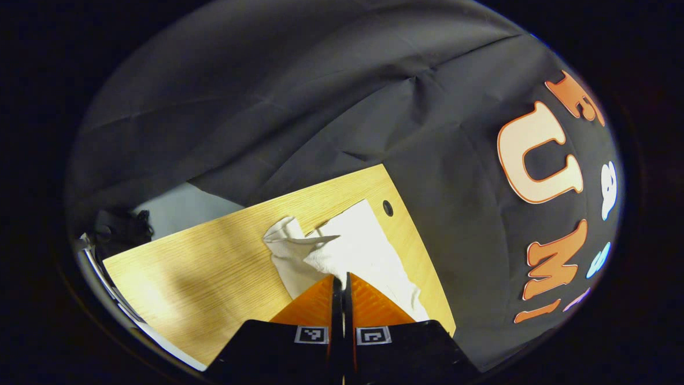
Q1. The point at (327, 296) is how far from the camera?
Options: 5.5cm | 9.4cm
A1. 9.4cm

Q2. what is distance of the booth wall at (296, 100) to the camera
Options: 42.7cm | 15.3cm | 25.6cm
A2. 42.7cm

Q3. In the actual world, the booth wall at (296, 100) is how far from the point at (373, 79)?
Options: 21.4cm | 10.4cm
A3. 21.4cm

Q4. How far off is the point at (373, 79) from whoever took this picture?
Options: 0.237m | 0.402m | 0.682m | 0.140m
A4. 0.402m

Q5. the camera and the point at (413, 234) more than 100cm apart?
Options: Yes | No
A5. No

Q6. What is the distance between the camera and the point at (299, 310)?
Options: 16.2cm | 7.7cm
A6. 7.7cm

